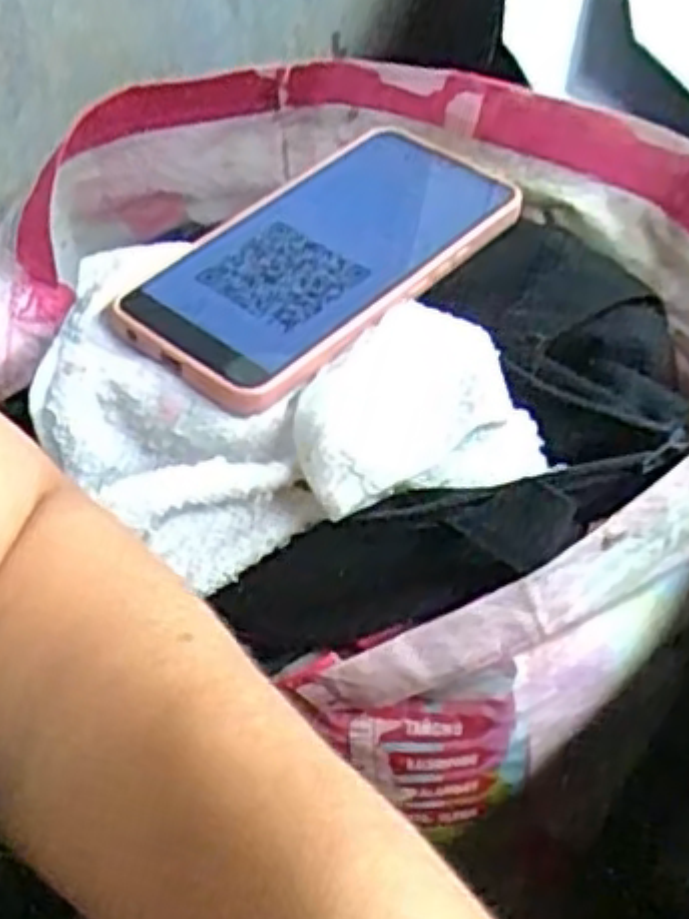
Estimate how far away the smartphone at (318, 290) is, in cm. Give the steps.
Edge pixels: (175, 371), (463, 160)
Actual span across the line of sight ≈ 14.1 cm
Span in pixels = √((463 − 175)² + (371 − 160)²) = 357 px
Focal length ≈ 1120 px
Depth = focal length × actual span ÷ span in pixels = 1120 × 14.1 ÷ 357 = 44.2 cm
